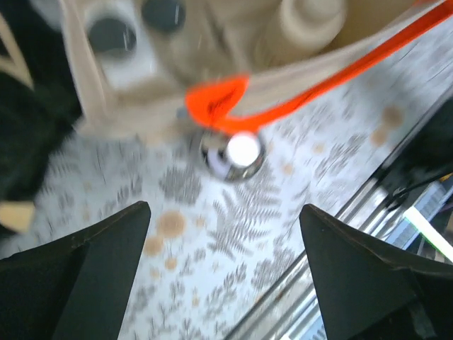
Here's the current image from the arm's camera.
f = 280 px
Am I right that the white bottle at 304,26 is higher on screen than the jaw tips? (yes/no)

Yes.

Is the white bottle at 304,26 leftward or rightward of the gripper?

right

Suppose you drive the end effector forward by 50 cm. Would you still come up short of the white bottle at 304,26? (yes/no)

No.

